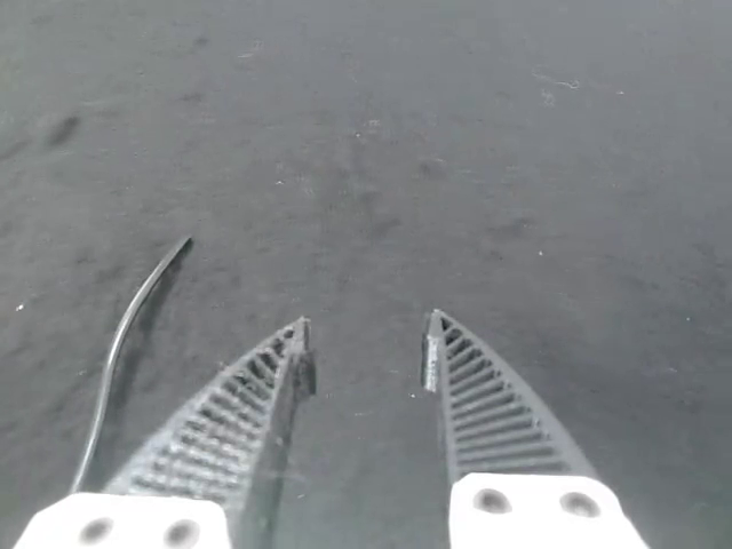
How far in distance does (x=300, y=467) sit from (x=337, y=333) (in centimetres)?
5.3

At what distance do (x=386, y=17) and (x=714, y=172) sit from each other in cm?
19.8

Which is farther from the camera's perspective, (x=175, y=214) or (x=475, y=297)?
(x=175, y=214)

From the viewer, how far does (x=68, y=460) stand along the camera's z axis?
19.0 centimetres

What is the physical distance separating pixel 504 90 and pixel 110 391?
0.239 metres

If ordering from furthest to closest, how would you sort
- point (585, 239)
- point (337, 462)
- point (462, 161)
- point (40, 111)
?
1. point (40, 111)
2. point (462, 161)
3. point (585, 239)
4. point (337, 462)

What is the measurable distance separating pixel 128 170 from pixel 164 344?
10.0cm

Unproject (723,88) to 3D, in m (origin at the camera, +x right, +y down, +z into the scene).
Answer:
(0.198, -0.097, 0.282)

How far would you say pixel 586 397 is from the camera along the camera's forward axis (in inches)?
7.64

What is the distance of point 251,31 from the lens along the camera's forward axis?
0.314m

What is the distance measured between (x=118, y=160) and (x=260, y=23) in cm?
12.5

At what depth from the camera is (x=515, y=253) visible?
8.97 inches

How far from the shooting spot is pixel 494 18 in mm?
312

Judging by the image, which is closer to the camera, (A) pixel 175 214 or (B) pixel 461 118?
(A) pixel 175 214

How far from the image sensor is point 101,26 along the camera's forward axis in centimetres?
32.4

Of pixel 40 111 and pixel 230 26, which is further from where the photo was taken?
pixel 230 26

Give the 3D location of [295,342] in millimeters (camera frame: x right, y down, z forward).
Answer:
(-15, 18, 123)

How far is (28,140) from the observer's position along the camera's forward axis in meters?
0.276

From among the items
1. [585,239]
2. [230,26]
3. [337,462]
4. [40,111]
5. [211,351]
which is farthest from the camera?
[230,26]

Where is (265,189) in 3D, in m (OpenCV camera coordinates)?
(-0.045, -0.038, 0.251)

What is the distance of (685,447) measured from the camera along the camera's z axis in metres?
0.184

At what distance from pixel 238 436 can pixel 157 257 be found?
0.522ft

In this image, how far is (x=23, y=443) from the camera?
0.638 ft
